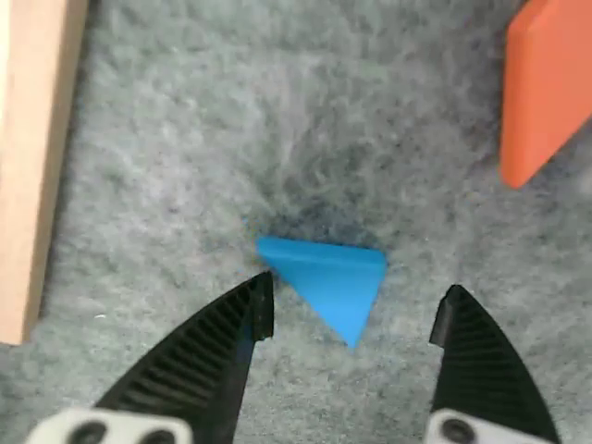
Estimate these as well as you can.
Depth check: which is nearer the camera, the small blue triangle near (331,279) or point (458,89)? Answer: Point (458,89) is closer.
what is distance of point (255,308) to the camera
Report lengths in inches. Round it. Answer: Depth: 4 inches.
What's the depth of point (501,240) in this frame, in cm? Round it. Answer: The depth is 12 centimetres.
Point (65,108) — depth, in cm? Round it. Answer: The camera is 9 centimetres from point (65,108).
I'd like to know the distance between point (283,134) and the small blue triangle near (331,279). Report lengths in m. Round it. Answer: approx 0.04 metres
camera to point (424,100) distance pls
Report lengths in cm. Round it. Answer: Looks like 10 centimetres.
